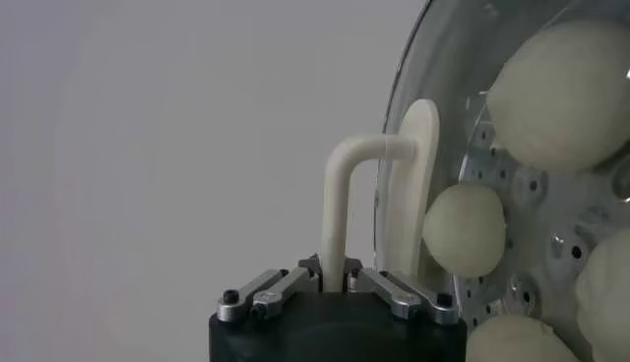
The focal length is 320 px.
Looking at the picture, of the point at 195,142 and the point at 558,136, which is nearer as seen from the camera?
the point at 558,136

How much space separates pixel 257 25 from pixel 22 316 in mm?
626

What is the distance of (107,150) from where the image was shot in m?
0.512

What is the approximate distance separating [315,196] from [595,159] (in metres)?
0.397

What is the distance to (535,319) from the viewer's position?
0.193 meters

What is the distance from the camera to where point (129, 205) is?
52.5 centimetres

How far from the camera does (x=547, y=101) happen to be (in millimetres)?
153

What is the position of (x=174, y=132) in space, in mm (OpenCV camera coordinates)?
(-223, -79, 508)

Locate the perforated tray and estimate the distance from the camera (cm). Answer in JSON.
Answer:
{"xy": [536, 211], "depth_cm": 20.9}

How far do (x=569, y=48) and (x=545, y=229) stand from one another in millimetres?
109

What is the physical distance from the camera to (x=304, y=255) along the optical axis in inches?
21.34

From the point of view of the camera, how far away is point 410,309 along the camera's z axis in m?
0.147

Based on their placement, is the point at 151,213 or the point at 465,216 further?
the point at 151,213

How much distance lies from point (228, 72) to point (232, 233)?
0.256 meters

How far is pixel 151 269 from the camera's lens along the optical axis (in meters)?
0.542

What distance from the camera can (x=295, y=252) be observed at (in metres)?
0.540

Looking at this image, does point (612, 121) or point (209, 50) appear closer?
point (612, 121)

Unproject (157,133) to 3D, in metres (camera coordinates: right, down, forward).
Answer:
(-0.250, -0.078, 0.508)
